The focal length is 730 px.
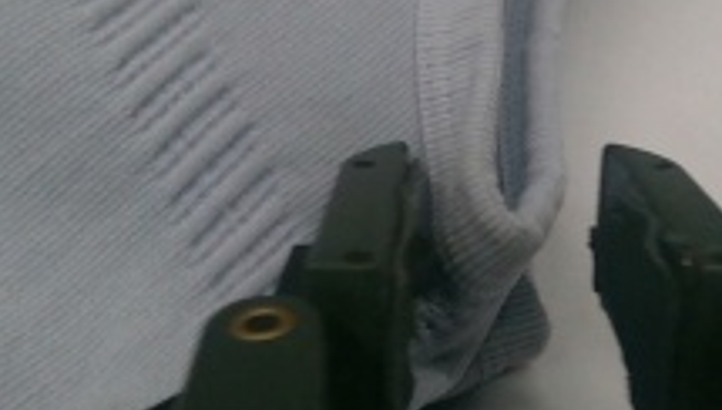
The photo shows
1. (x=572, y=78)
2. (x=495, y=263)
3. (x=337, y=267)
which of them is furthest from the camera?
(x=572, y=78)

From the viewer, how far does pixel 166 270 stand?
4.71 inches

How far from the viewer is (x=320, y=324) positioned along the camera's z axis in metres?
0.069

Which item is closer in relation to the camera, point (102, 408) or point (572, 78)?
point (102, 408)

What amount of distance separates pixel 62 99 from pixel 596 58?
11.4 centimetres

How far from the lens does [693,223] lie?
0.254 ft

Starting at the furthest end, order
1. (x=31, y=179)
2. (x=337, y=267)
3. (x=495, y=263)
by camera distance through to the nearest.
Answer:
(x=31, y=179) > (x=495, y=263) > (x=337, y=267)

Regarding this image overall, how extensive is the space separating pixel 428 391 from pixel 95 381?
0.046 m

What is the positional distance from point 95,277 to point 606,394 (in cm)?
8.6

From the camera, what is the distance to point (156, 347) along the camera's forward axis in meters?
0.111

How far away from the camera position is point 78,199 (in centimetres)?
12.4

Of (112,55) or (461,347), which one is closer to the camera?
(461,347)

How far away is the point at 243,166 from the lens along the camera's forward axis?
131mm

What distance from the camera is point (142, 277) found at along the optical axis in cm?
11.9

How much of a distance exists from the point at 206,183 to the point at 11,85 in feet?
0.124

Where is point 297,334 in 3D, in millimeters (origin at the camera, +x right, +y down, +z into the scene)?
(-5, 12, 68)

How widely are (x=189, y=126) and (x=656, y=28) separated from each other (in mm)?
114

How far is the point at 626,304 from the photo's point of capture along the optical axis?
0.087 metres

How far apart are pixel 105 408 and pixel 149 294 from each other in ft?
0.061

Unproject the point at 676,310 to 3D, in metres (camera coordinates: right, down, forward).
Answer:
(0.032, 0.011, 0.071)

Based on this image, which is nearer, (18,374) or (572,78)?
(18,374)

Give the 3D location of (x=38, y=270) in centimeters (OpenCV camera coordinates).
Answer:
(-4.8, 1.0, 11.6)

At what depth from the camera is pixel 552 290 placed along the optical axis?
13.7 centimetres
